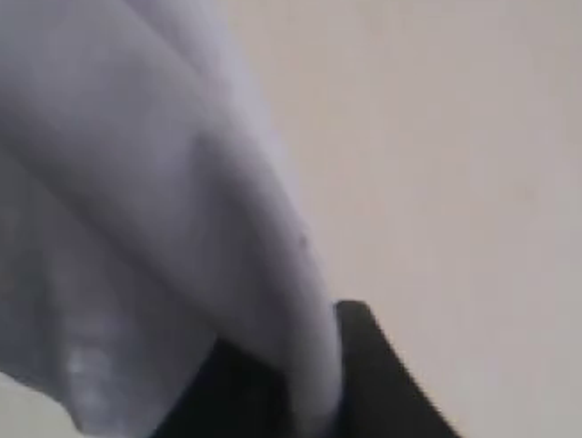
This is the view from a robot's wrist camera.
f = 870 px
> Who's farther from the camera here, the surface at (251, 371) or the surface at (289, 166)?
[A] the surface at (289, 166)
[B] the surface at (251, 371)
A
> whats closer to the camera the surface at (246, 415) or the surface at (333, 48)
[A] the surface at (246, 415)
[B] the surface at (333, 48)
A
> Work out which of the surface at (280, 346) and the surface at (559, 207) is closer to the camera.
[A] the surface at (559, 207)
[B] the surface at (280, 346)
B
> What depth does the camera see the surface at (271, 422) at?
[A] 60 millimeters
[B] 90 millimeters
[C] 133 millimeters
B
